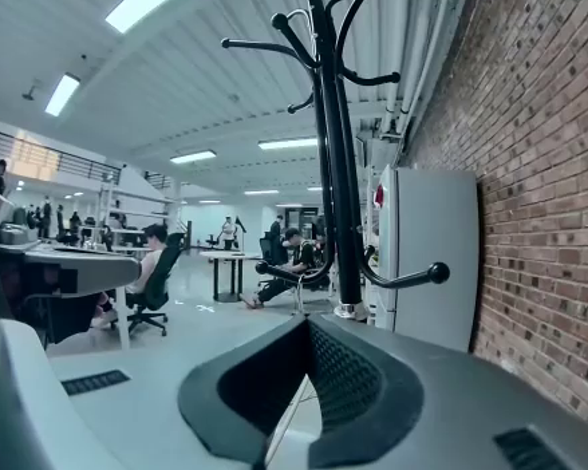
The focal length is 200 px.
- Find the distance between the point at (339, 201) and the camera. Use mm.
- approximately 259 mm
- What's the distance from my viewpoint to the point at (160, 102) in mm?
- approximately 2350 mm
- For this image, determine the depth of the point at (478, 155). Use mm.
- approximately 919 mm
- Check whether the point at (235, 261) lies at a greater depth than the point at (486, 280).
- yes
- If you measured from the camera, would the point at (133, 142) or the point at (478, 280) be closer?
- the point at (478, 280)
